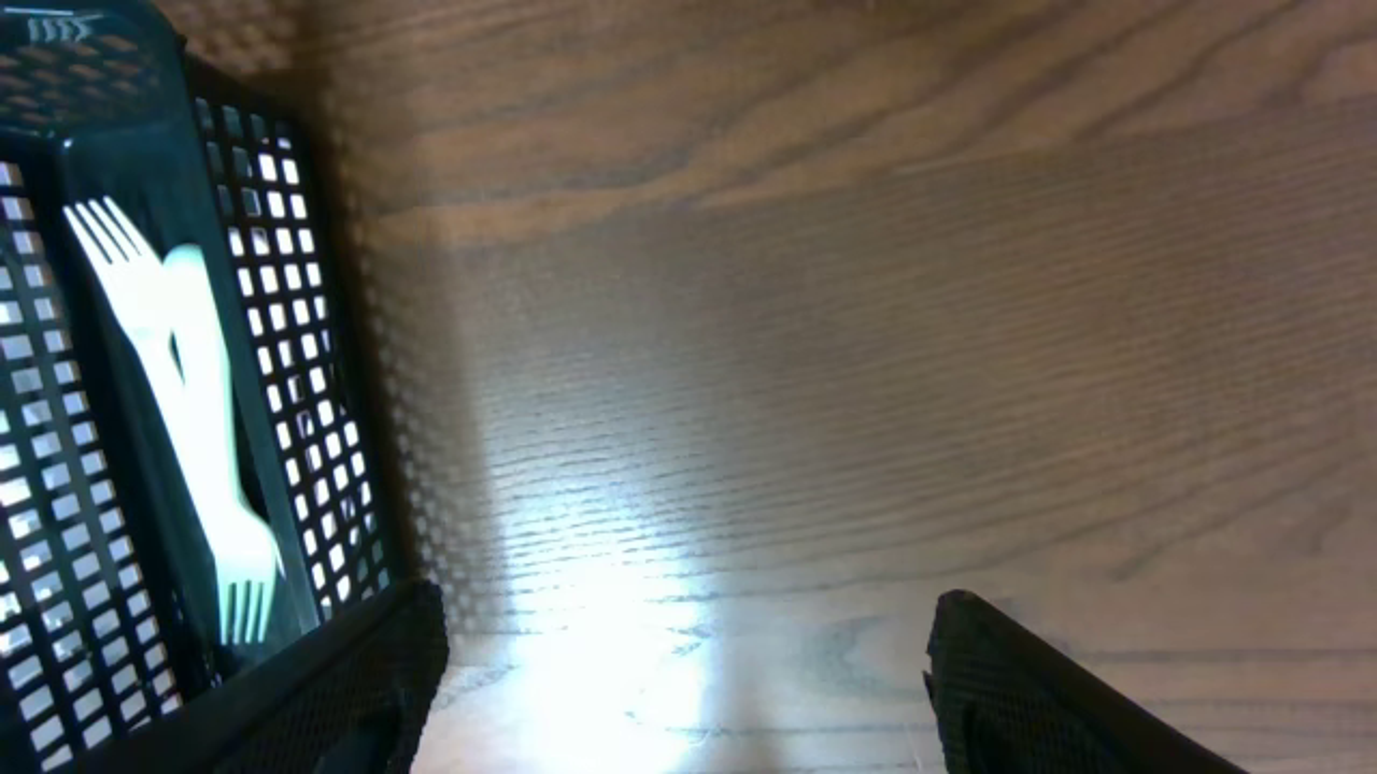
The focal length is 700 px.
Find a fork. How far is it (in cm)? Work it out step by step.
Position in the image: (160, 297)
Edge pixels: (128, 221), (271, 610)
Span in pixels = √((271 - 128)² + (610 - 221)²) = 414 px
True span ≈ 16.6 cm
Depth = focal length × true span / span in pixels = 700 × 16.6 / 414 = 28.1 cm
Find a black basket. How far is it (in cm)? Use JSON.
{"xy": [132, 127], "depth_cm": 26.4}
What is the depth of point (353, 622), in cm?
7.5
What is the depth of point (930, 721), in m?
0.31
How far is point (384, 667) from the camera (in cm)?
7.8
